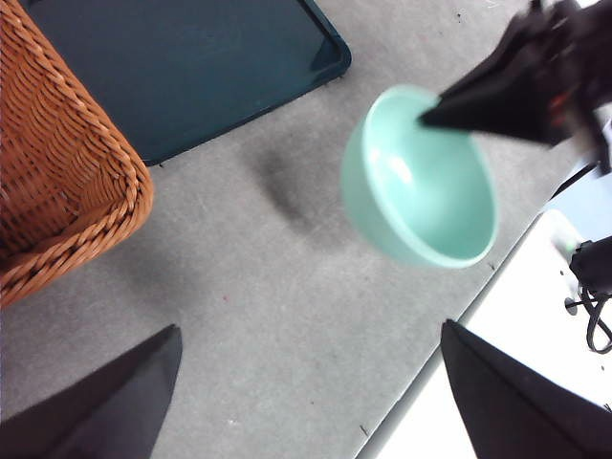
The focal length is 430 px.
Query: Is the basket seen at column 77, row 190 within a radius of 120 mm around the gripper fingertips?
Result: no
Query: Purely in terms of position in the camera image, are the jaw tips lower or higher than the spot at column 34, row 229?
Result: lower
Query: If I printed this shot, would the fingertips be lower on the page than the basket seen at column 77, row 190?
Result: yes
